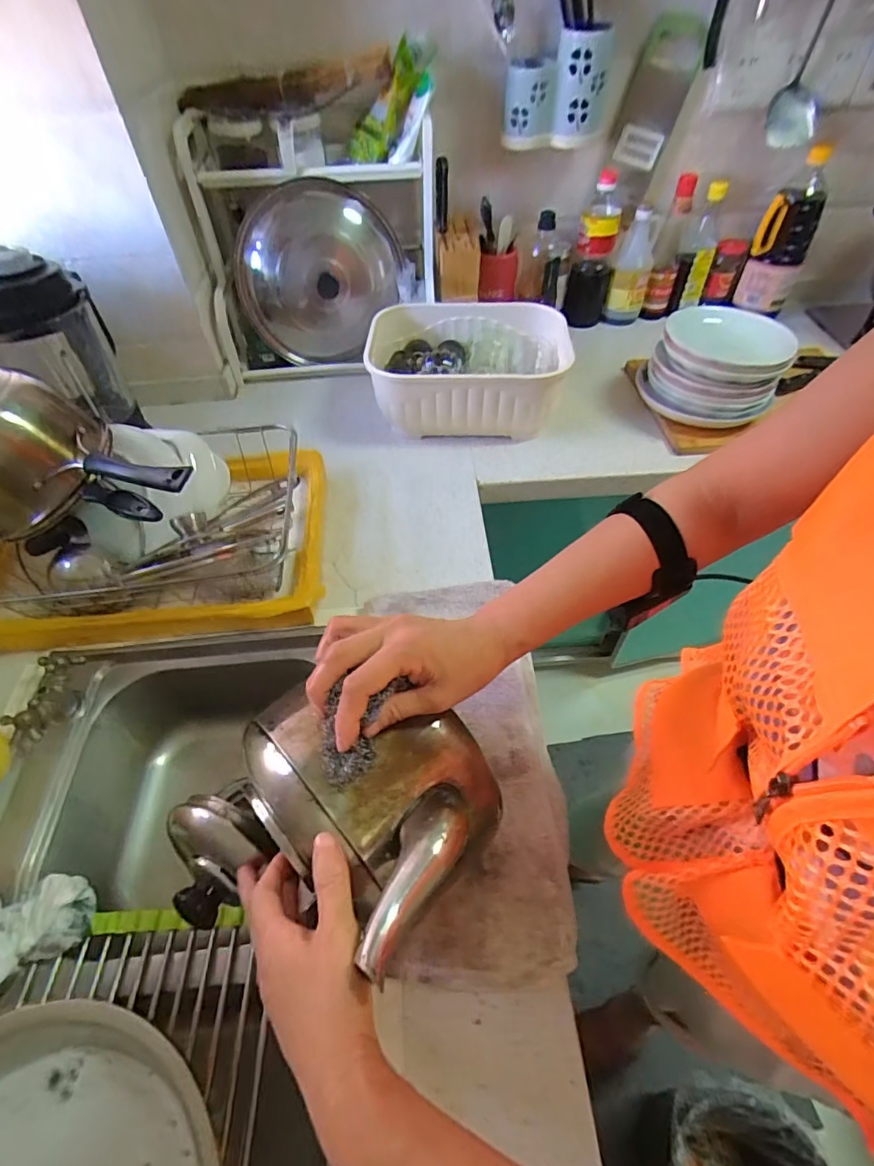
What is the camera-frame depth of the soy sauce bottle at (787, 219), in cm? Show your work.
Opposite edges: (821, 142), (754, 313)
True span across the line of sight ≈ 36.8 cm
Apparent span = √((821 − 754)² + (313 − 142)²) = 184 px
Focal length ≈ 510 px
Distance from the camera = focal length × true span ÷ apparent span = 510 × 36.8 ÷ 184 = 102.0 cm
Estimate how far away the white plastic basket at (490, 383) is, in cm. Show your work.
Opposite edges: (362, 361), (575, 361)
True span across the line of sight ≈ 37.8 cm
Apparent span = 575 − 362 = 213 px
Distance from the camera = focal length × true span ÷ apparent span = 510 × 37.8 ÷ 213 = 90.5 cm
